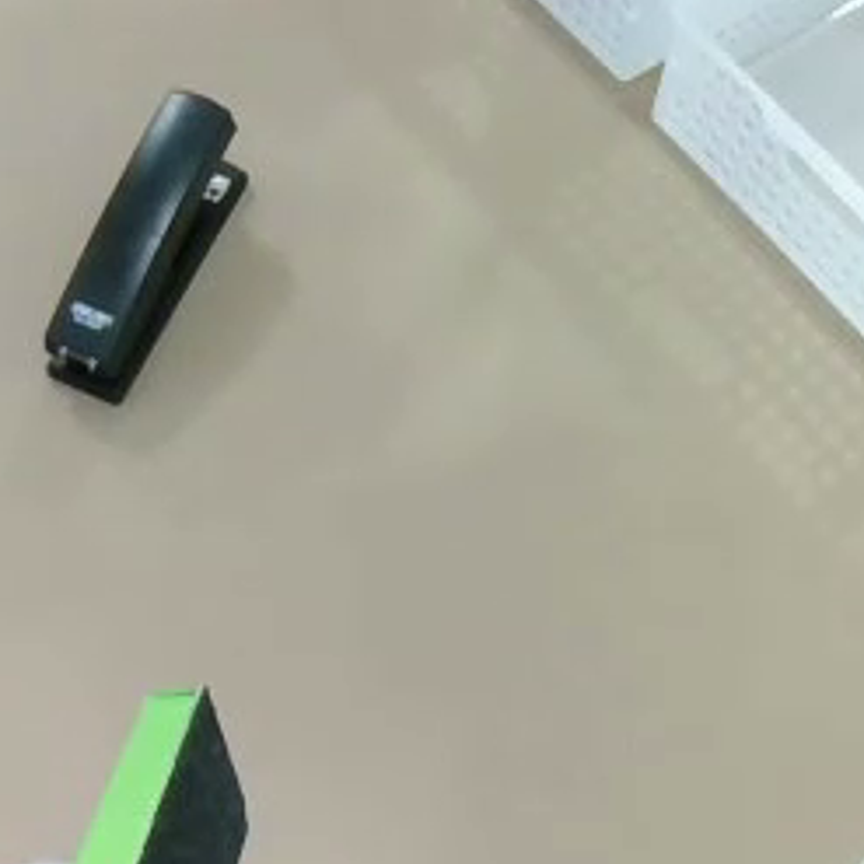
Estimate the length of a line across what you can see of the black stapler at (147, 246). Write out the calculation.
True size: about 12.0 cm
Endpoints: (71, 386), (222, 111)
Size in the image = sqrt((222 - 71)^2 + (386 - 111)^2) = 314 px
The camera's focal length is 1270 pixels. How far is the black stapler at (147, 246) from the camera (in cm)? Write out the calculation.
Distance from the camera = focal length * true size / size in the image = 1270 * 12.0 / 314 = 48.5 cm
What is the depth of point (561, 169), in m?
0.567
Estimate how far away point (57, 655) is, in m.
0.430
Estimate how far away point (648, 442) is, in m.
0.506
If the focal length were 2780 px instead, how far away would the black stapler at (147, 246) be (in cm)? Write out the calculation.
Distance from the camera = focal length * true size / size in the image = 2780 * 12.0 / 314 = 106.2 cm
